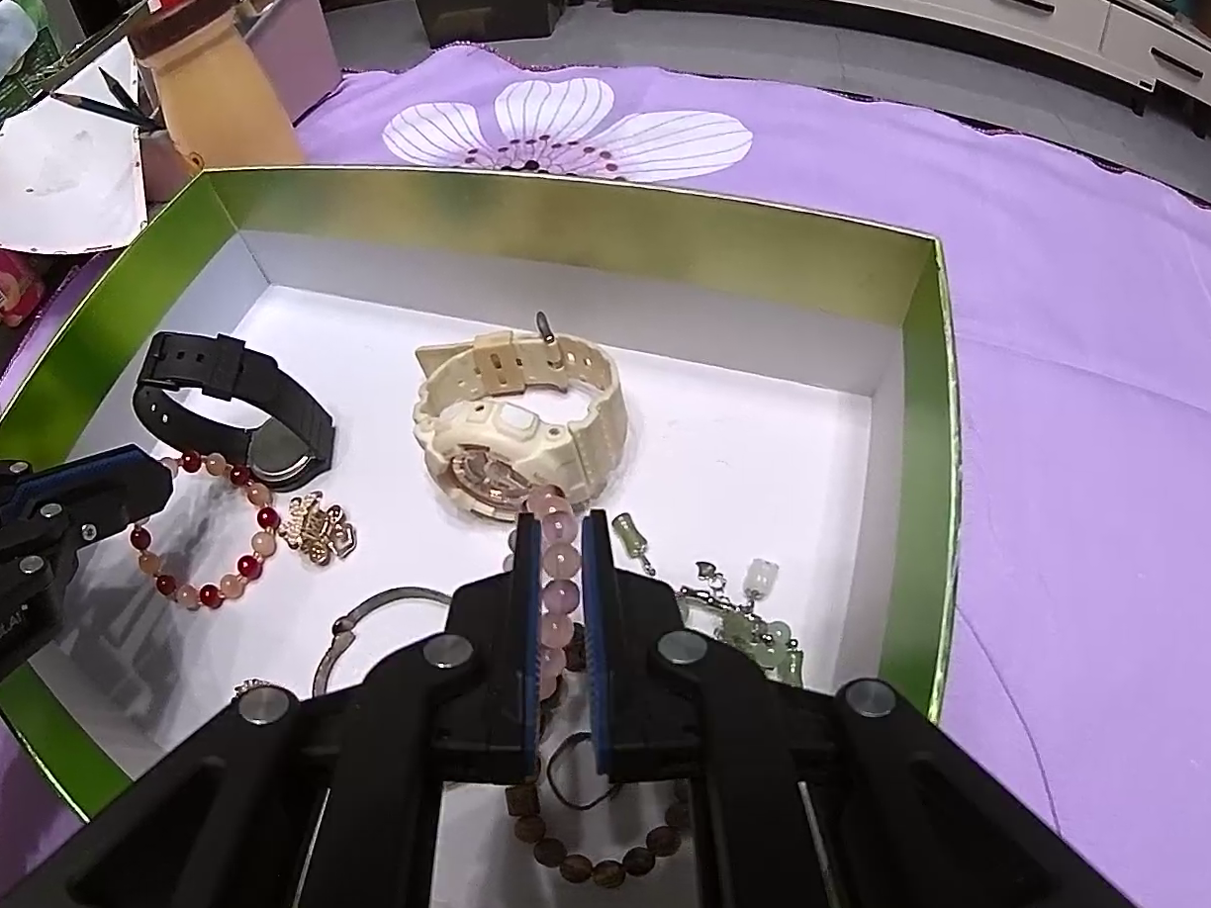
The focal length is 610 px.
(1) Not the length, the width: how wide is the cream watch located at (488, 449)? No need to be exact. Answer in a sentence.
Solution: The breadth of the cream watch located at (488, 449) is about 6 centimetres.
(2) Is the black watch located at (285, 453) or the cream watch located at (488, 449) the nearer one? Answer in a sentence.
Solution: Checking the black watch located at (285, 453) against the cream watch located at (488, 449), the one with less depth is the cream watch.
